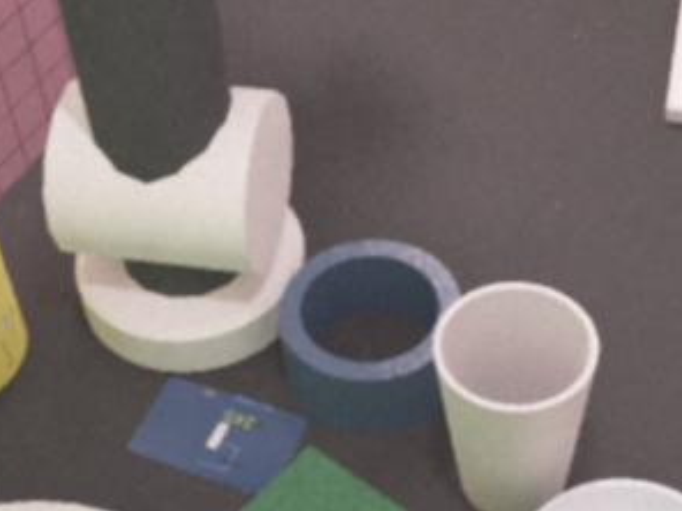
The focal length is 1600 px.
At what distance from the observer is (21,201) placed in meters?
1.003

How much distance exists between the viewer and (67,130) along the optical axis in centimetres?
83.7

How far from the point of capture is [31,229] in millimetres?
987

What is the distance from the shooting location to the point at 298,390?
87.2cm

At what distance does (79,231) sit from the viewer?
0.849m

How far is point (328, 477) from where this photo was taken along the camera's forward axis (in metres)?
0.805

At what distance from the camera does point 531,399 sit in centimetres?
83.3

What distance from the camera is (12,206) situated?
1001 mm
